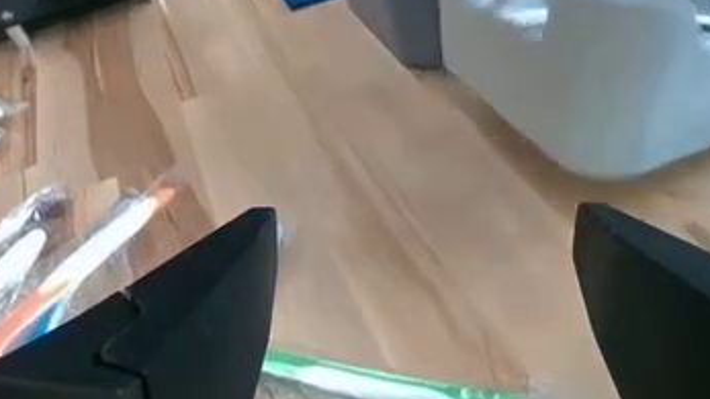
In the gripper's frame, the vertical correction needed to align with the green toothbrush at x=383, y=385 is 11.8 centimetres down.
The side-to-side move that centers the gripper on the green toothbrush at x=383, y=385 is 0.8 centimetres left.
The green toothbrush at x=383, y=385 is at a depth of 23.5 centimetres.
